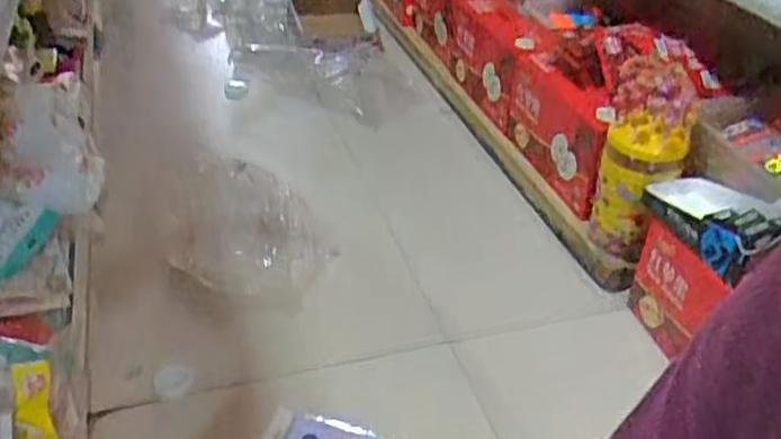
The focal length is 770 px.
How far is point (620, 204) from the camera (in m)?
1.286
